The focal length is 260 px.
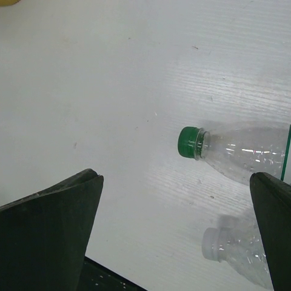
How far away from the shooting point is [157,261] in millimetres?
323

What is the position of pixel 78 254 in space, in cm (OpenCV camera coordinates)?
(-3.0, 4.9, 12.1)

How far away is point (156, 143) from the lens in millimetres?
318

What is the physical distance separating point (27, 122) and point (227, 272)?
0.356 meters

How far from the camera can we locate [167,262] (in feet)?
1.038

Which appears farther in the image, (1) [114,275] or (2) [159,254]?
(1) [114,275]

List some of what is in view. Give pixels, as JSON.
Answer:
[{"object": "clear white-capped bottle", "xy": [233, 248]}]

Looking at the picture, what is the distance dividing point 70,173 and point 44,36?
205 millimetres

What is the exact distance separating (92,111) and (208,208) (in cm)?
19.8

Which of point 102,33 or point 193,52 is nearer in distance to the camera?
point 193,52

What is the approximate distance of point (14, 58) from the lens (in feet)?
1.432

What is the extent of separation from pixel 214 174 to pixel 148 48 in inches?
6.69

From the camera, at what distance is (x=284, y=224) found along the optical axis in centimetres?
9.8

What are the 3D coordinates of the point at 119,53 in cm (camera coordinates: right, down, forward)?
(-3.3, -11.8, 34.1)

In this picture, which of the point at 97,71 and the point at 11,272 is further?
the point at 97,71

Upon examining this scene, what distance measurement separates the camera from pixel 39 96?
0.411 meters

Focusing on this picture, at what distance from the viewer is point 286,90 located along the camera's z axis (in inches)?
9.64

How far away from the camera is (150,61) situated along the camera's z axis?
319 millimetres
